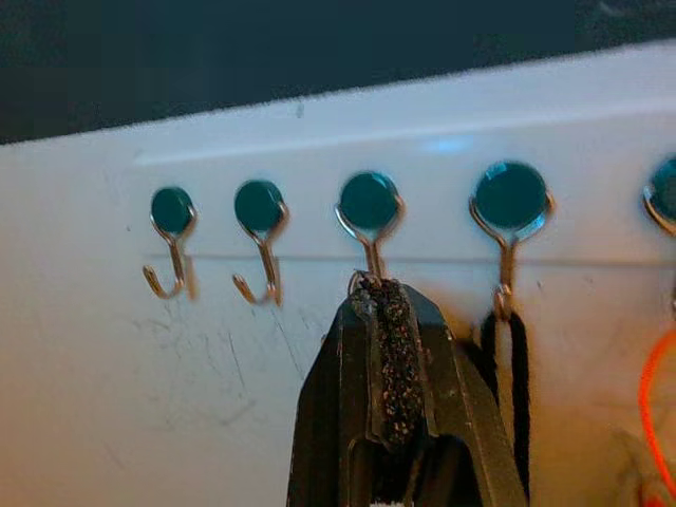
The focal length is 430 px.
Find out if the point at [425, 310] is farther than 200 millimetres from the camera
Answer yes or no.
no

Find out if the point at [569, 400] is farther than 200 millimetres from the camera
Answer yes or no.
no

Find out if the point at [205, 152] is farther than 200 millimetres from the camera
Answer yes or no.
no

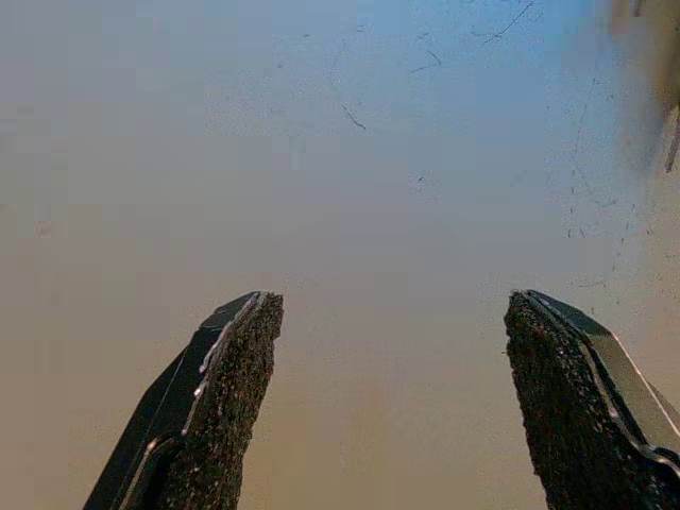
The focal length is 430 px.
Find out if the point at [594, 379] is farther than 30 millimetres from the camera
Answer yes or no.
yes

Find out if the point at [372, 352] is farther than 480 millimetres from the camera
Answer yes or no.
no

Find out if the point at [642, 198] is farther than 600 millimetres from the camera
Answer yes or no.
no

